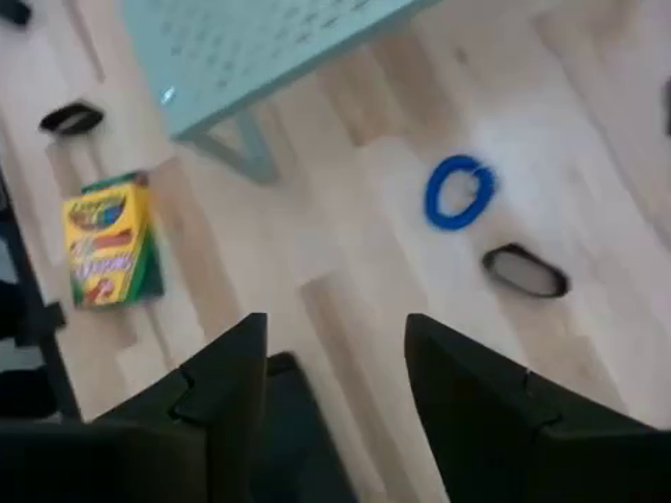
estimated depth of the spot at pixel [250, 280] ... 37.2 cm
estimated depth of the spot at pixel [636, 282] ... 32.7 cm
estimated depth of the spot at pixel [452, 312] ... 34.5 cm
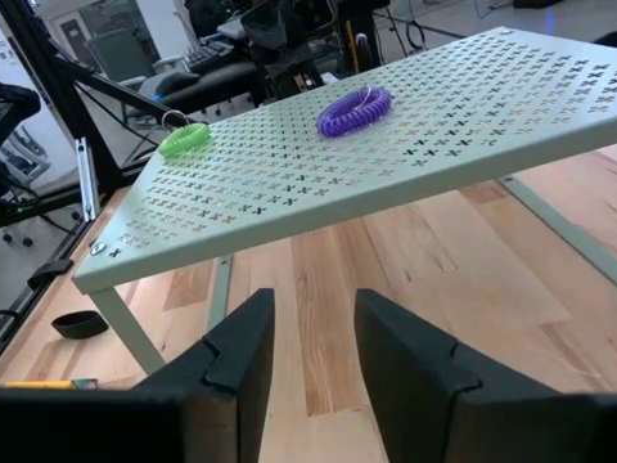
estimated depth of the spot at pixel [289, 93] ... 55.9 cm
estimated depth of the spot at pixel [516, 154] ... 19.2 cm
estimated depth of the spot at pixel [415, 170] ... 20.1 cm
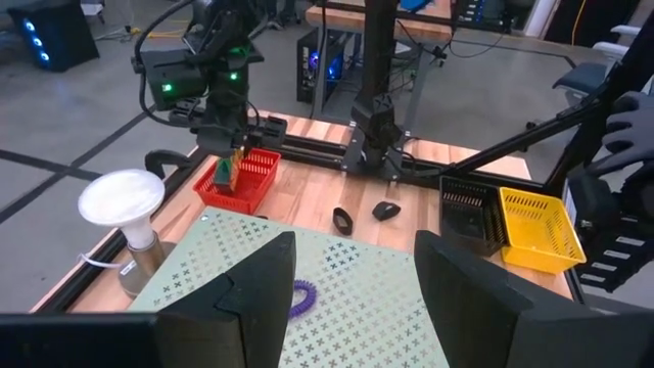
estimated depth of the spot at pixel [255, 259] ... 8.3 cm
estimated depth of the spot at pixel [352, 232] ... 59.9 cm
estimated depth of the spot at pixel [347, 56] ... 295.9 cm
